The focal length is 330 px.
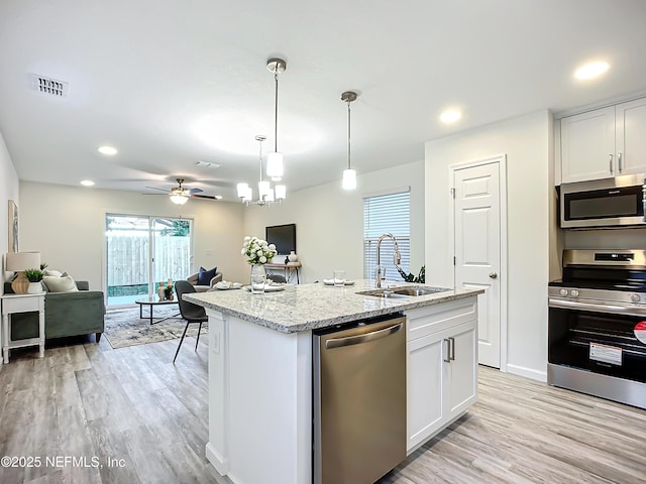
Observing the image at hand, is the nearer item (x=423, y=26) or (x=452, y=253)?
(x=423, y=26)

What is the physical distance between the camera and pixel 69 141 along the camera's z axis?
384 cm

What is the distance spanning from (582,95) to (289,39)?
2.47 metres

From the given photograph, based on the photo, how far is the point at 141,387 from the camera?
2.98m

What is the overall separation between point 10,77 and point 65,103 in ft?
1.39

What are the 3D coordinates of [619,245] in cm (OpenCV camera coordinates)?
(264, 3, 298)

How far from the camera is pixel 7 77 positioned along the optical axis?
94.8 inches

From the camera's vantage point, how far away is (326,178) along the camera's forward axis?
605 cm

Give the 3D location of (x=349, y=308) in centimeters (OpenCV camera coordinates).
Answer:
(14, 34, 172)

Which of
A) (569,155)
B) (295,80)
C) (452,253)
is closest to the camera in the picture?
(295,80)

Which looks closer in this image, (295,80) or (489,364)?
(295,80)

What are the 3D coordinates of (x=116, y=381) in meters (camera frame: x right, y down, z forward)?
(-1.92, 1.30, 3.12)

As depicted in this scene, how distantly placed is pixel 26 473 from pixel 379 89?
3330mm

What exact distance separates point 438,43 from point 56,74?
8.64 ft

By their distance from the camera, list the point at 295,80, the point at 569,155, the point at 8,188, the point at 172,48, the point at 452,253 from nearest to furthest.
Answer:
1. the point at 172,48
2. the point at 295,80
3. the point at 569,155
4. the point at 452,253
5. the point at 8,188

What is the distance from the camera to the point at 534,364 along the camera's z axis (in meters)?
3.11

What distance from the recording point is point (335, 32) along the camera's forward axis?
6.42 ft

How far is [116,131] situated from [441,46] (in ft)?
10.6

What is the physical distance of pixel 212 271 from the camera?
7148 mm

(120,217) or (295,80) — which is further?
(120,217)

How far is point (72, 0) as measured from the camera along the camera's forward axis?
169 cm

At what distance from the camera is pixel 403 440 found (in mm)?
1807

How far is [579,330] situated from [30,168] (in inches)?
293
